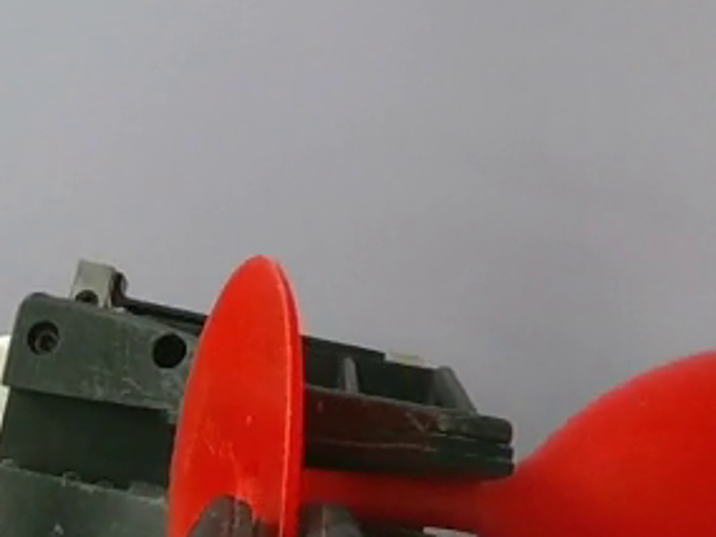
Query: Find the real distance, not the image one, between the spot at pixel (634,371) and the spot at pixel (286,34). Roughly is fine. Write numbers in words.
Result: Thirty-two centimetres.
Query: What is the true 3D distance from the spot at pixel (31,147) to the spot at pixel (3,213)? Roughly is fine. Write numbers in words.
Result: Five centimetres.
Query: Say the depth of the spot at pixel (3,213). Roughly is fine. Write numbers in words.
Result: Sixty centimetres.
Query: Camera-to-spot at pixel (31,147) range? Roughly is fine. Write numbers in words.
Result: Fifty-nine centimetres.
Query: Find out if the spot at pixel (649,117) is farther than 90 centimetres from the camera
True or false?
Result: False.
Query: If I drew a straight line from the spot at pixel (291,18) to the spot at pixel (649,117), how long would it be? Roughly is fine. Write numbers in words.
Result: Twenty-one centimetres.
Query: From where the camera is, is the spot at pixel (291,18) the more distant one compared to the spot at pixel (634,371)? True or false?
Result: False.
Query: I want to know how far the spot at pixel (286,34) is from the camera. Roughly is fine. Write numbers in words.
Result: Fifty-six centimetres.
